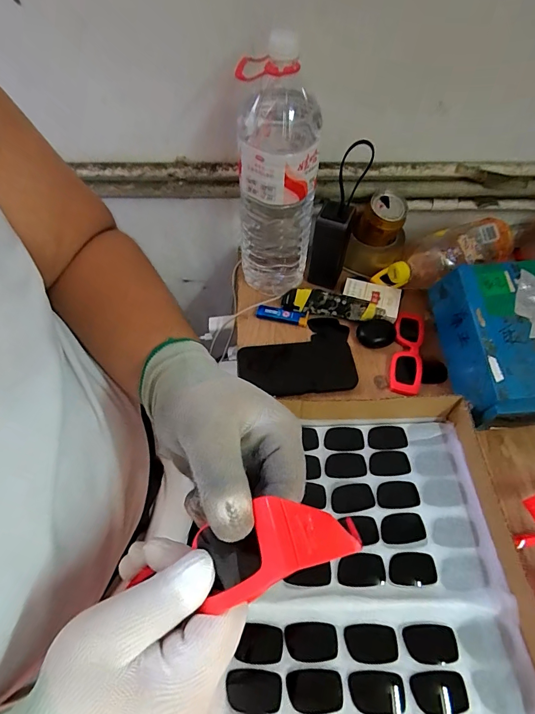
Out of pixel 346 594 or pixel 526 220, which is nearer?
pixel 346 594

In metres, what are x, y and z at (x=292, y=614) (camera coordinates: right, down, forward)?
(0.024, 0.252, 0.377)

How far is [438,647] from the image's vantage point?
36.7 centimetres

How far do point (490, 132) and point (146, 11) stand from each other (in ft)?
1.687

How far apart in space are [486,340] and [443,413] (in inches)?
4.19

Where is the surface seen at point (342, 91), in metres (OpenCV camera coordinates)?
(0.088, -0.314, 0.454)

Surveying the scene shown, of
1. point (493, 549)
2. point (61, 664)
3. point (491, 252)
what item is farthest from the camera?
point (491, 252)

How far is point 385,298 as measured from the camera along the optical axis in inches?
23.99

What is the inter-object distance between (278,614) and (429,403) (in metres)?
0.284

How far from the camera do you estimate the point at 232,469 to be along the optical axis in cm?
19.7

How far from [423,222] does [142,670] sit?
0.736 metres

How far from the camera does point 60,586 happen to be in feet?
0.789

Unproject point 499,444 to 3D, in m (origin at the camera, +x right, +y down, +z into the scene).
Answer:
(0.303, 0.115, 0.502)

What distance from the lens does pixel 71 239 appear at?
30.3 centimetres

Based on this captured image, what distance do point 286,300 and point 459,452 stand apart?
32.6 cm

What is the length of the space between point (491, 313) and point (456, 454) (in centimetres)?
18.1

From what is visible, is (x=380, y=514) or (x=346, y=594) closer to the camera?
(x=346, y=594)

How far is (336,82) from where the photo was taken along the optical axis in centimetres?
43.4

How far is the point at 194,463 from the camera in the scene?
0.656 ft

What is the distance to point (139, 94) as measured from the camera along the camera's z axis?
540 mm

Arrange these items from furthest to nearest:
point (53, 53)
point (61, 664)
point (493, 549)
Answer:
point (53, 53) → point (493, 549) → point (61, 664)

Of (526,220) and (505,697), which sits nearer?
(505,697)

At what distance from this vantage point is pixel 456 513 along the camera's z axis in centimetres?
43.6
